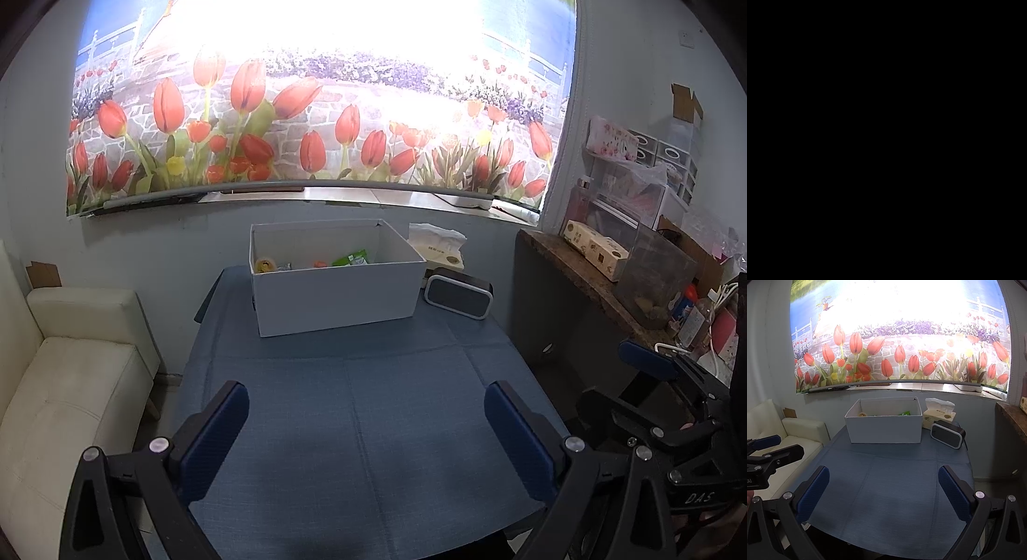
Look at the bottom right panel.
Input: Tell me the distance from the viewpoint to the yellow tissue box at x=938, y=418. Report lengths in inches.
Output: Depth: 20.5 inches.
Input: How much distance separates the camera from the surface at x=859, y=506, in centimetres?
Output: Depth: 28.6 centimetres.
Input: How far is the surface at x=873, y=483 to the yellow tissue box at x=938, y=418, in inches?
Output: About 14.1 inches.
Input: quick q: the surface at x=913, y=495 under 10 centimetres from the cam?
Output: No.
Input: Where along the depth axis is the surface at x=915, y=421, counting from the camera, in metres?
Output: Around 0.460 metres.
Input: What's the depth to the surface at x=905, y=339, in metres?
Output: About 0.578 metres from the camera.
